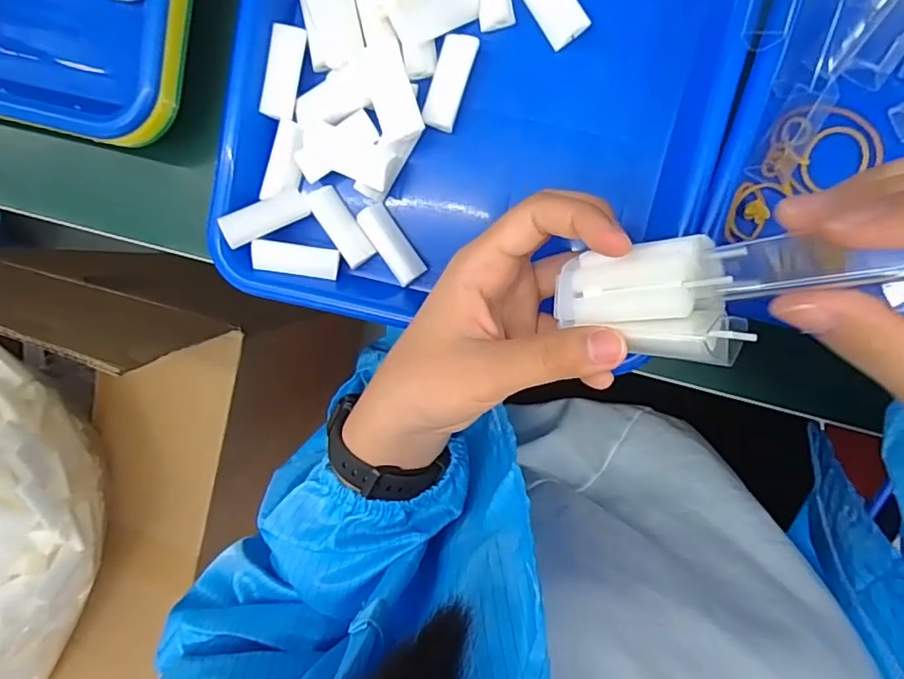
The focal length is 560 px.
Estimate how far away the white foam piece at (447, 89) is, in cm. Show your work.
Edge pixels: (464, 34), (434, 128)
Actual span ≈ 5.2 cm
Span in pixels = √((464 - 434)² + (128 - 34)²) = 99 px
Depth = focal length × actual span / span in pixels = 560 × 5.2 / 99 = 29.4 cm
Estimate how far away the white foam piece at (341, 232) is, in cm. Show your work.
Edge pixels: (314, 190), (364, 262)
Actual span ≈ 4.9 cm
Span in pixels = √((364 - 314)² + (262 - 190)²) = 88 px
Depth = focal length × actual span / span in pixels = 560 × 4.9 / 88 = 31.2 cm
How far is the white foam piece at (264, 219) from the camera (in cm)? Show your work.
Edge pixels: (222, 235), (307, 199)
Actual span ≈ 5.0 cm
Span in pixels = √((307 - 222)² + (235 - 199)²) = 92 px
Depth = focal length × actual span / span in pixels = 560 × 5.0 / 92 = 30.4 cm
